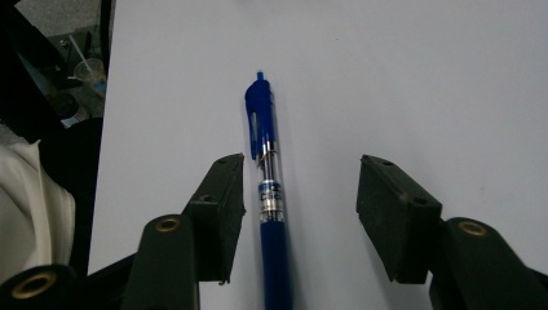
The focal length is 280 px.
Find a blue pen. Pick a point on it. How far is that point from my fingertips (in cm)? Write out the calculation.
Where the fingertips would meet: at (295, 171), depth ≈ 11.2 cm
Blue pen: at (259, 106), depth ≈ 16.1 cm
Forward = object depth − fingertip depth = 16.1 − 11.2 = 4.9 cm
Right of the fingertips ≈ -1.7 cm
Down from the fingertips ≈ -3.4 cm
Straight-line distance = √(forward² + right² + down²) = √(4.9² + (-1.7)² + (-3.4)²) = 6.2 cm
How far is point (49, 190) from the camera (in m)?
0.236
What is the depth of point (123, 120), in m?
0.174
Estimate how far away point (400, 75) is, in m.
0.179
